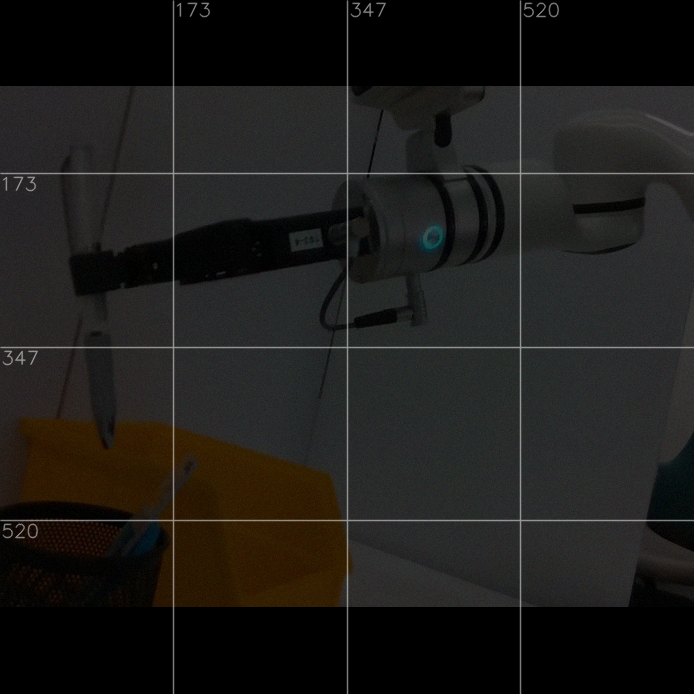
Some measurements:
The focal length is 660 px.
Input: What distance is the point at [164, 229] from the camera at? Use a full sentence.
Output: The camera is separated from the point at [164, 229] by 22.0 inches.
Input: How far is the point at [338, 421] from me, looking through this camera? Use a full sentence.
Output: Looking through the camera, the point at [338, 421] is about 33.1 inches away.
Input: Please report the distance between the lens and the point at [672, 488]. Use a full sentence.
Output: The z-distance from the camera to the point at [672, 488] is 58.6 inches.
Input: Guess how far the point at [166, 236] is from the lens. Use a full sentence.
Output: Relative to the camera, the point at [166, 236] sits at a depth of 22.1 inches.
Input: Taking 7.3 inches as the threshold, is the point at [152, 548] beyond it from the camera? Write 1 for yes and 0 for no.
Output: 1
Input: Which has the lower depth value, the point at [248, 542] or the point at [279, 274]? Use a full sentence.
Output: Looking at the point at [248, 542] and the point at [279, 274], what sits nearer the lens is the point at [248, 542].
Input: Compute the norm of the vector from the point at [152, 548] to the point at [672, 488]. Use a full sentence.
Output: The distance from the point at [152, 548] to the point at [672, 488] is 57.5 inches.
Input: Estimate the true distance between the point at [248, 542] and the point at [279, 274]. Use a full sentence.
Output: distance from the point at [248, 542] to the point at [279, 274] is roughly 12.1 inches
